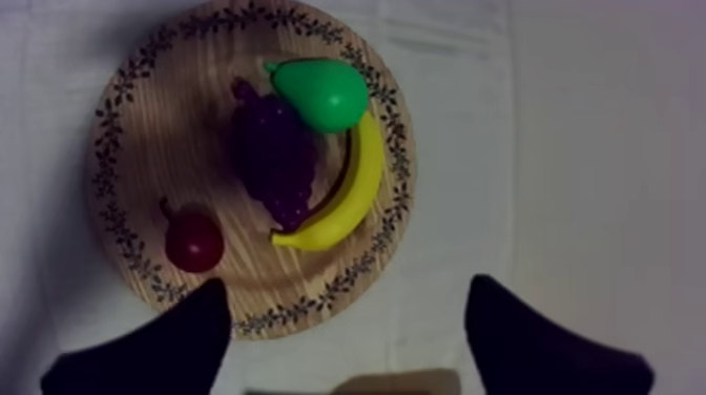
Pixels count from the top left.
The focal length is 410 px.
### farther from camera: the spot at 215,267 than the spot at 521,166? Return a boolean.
False

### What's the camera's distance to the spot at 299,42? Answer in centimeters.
28.7 centimeters

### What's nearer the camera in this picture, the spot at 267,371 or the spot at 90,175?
The spot at 90,175

